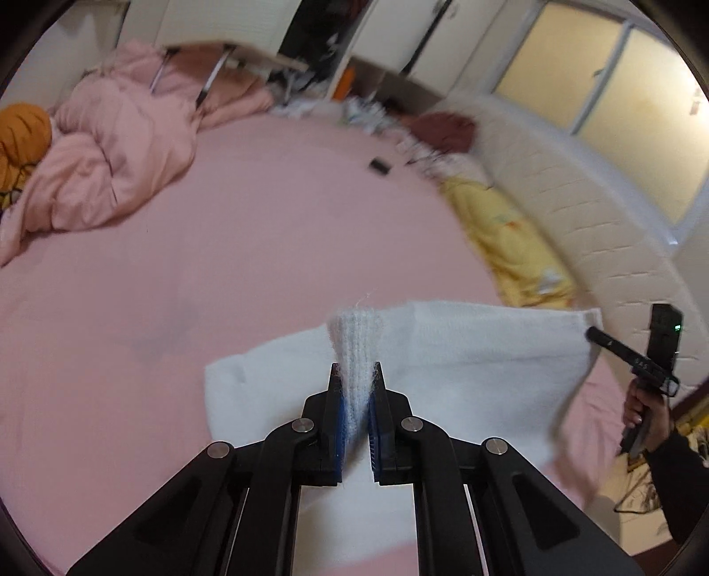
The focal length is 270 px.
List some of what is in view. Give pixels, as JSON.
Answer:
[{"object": "white knit garment", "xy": [465, 368]}]

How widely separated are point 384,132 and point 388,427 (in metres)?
1.44

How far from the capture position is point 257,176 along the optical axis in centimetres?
53.3

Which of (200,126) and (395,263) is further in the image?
(200,126)

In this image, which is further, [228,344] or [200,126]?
[200,126]

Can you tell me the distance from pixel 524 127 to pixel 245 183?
1.15 meters

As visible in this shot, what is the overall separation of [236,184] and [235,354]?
378 mm

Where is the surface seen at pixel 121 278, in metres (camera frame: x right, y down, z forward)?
(-0.303, -0.029, 0.259)

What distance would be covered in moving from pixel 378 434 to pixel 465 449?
0.03 metres

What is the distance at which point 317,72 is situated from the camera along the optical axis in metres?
1.02

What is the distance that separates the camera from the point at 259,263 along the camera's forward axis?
37.6 cm

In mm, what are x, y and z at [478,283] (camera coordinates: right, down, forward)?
(295, -41, 596)

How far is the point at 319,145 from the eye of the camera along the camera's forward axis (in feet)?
2.65

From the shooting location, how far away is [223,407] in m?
0.23

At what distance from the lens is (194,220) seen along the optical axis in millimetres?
378

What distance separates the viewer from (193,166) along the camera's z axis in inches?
18.66

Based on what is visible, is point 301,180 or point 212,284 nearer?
point 212,284

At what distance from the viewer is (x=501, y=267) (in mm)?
641
